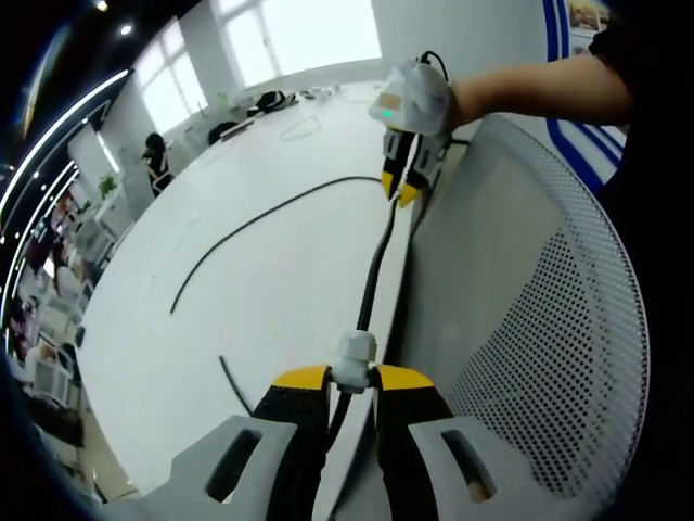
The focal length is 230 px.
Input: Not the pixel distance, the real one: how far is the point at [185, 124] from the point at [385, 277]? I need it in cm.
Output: 369.3 cm.
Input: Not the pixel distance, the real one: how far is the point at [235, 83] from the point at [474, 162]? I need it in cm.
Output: 286.7 cm.
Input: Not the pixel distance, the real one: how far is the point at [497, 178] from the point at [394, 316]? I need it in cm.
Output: 20.6 cm.
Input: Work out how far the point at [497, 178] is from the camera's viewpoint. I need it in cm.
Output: 18.0 cm.
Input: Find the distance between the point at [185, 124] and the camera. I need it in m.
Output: 2.222 m.
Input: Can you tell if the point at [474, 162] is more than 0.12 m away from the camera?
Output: Yes.
